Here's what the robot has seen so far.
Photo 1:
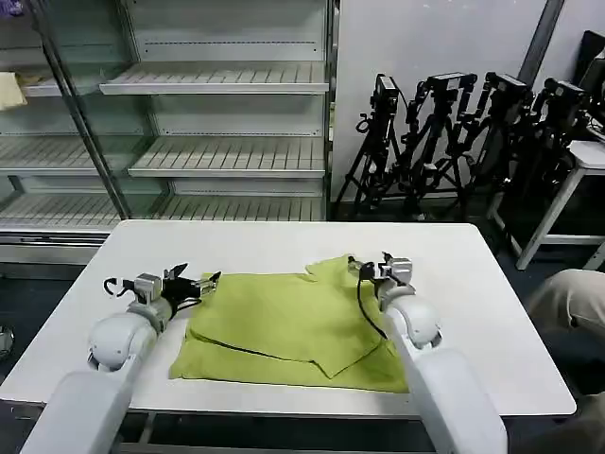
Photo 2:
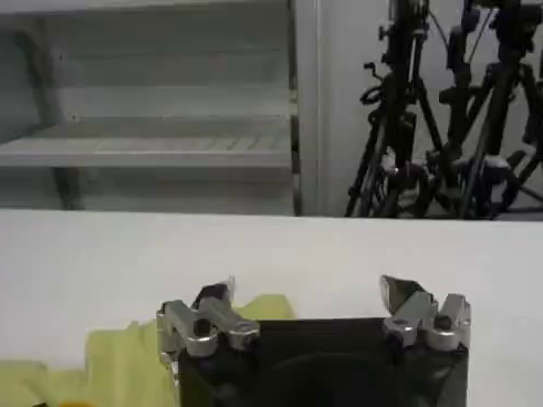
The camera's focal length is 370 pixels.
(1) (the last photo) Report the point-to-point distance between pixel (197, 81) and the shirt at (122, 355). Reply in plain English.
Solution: 108.8 centimeters or so.
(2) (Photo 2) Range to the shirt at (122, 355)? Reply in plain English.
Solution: The shirt at (122, 355) sits about 26.2 centimeters away.
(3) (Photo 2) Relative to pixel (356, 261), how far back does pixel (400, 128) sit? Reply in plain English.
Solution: 48.1 centimeters more distance.
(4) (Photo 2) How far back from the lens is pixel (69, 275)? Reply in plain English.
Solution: Maybe 36.1 centimeters.
